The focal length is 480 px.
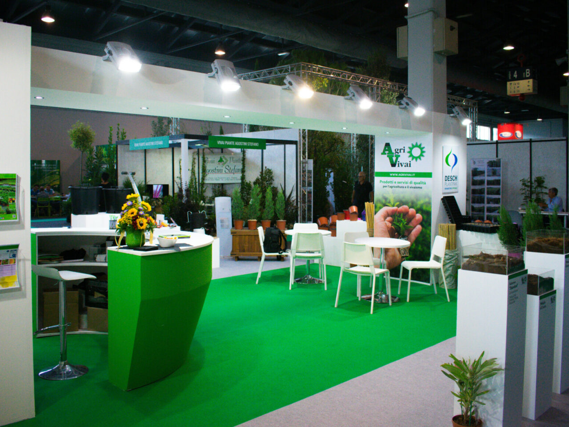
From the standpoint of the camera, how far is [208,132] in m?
18.5

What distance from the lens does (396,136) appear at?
25.2ft

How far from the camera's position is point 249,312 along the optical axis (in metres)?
5.75

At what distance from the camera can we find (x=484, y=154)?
12546 millimetres

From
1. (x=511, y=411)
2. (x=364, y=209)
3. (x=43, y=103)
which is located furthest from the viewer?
(x=364, y=209)

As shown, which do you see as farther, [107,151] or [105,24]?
[107,151]

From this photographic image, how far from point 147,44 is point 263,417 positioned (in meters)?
12.6

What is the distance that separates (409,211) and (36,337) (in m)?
5.42

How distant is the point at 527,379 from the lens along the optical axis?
10.5 ft

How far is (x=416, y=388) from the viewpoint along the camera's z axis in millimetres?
3648

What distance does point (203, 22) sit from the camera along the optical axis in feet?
40.3

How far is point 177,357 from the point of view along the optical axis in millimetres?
3915

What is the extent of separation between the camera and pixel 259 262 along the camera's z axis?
30.6 ft

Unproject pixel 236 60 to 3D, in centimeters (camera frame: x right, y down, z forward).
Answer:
(-154, -490, 1540)

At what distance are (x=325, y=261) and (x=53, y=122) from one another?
41.1ft

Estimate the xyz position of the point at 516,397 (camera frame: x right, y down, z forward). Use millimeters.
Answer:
(1424, 1125, 2983)

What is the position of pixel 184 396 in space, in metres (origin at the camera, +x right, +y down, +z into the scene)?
(-0.72, 1.32, 3.46)

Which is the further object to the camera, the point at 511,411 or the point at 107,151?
the point at 107,151

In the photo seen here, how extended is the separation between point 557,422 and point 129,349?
294 centimetres

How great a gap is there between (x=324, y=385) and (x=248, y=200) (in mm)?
8341

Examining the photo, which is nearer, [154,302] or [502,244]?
[154,302]

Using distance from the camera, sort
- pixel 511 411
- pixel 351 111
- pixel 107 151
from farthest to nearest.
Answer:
pixel 107 151
pixel 351 111
pixel 511 411

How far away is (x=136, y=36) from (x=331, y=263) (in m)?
8.67
